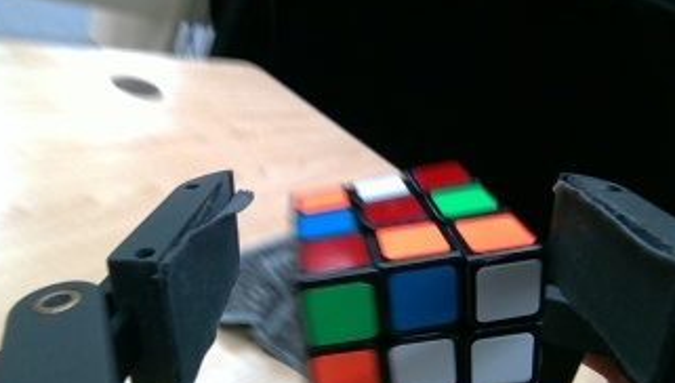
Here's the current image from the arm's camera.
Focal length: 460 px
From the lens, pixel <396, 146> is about 1.32 m away.
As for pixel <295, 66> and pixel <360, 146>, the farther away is pixel <295, 66>.
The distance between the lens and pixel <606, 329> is 0.08 m.
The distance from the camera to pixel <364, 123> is 1.38 m.
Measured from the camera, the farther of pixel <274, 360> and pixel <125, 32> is pixel <125, 32>.
